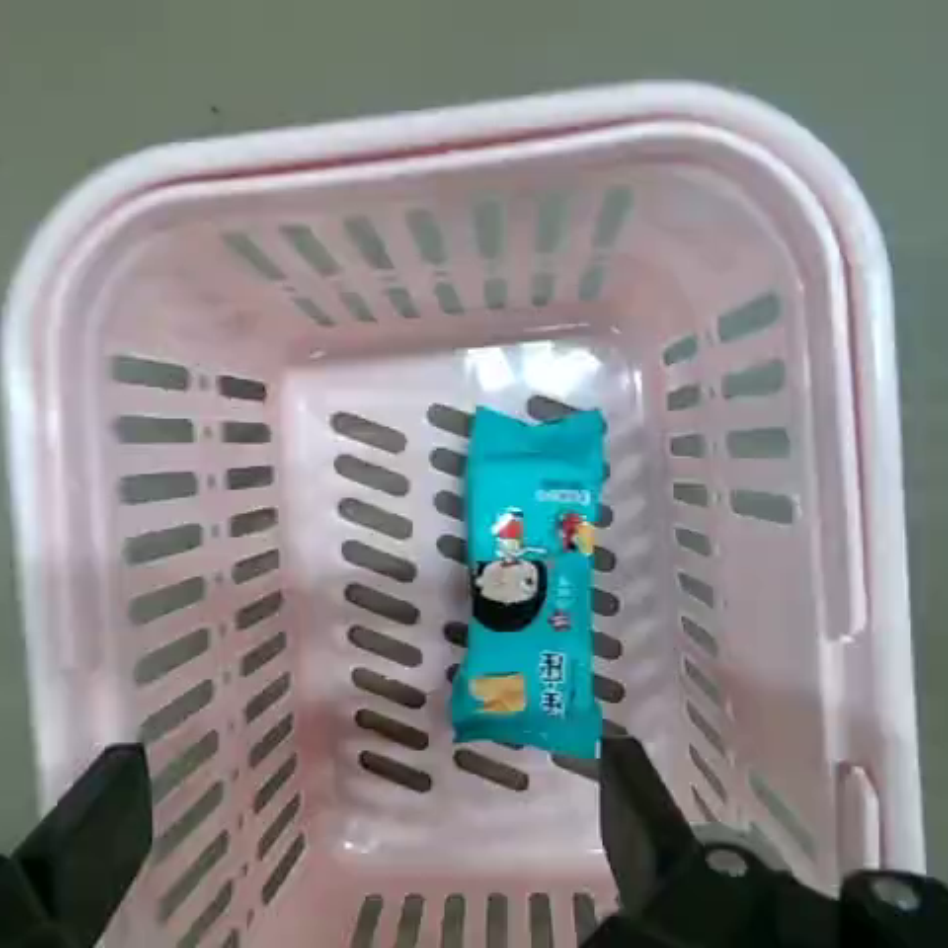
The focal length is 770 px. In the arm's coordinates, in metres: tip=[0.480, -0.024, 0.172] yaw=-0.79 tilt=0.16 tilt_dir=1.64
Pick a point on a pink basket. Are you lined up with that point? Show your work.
Pink basket: pixel (259, 326)
Going straight down, the gripper lands at: (451, 602)
Gap right in the picture: about -0.064 m
Gap up in the picture: about 0.107 m
Picture right, in the arm's axes = (cos(yaw), sin(yaw)) = (cos(-0.79), sin(-0.79)) = (0.704, -0.710)
Picture up, in the arm's axes = (-sin(yaw), cos(yaw)) = (0.710, 0.704)
Move = gap right * picture right + gap up * picture up = -0.064 * (0.704, -0.710) + 0.107 * (0.710, 0.704) = (0.031, 0.121) m
Target = tip + move = (0.480, -0.024) + (0.031, 0.121) = (0.511, 0.097) m
Distance to move = sqrt(0.031^2 + 0.121^2) = 0.125 m
Lined up (within 0.02 m)? 0.125 >= 0.02, so no
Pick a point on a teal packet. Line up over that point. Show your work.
Teal packet: pixel (532, 474)
Going straight down, the gripper lands at: (451, 602)
Gap right in the picture: about 0.033 m
Gap up in the picture: about 0.053 m
Picture right, in the arm's axes = (cos(yaw), sin(yaw)) = (cos(-0.79), sin(-0.79)) = (0.704, -0.710)
Picture up, in the arm's axes = (-sin(yaw), cos(yaw)) = (0.710, 0.704)
Move = gap right * picture right + gap up * picture up = 0.033 * (0.704, -0.710) + 0.053 * (0.710, 0.704) = (0.061, 0.014) m
Target = tip + move = (0.480, -0.024) + (0.061, 0.014) = (0.541, -0.010) m
Distance to move = sqrt(0.061^2 + 0.014^2) = 0.063 m
Lined up before moving (within 0.02 m)? 0.063 >= 0.02, so no
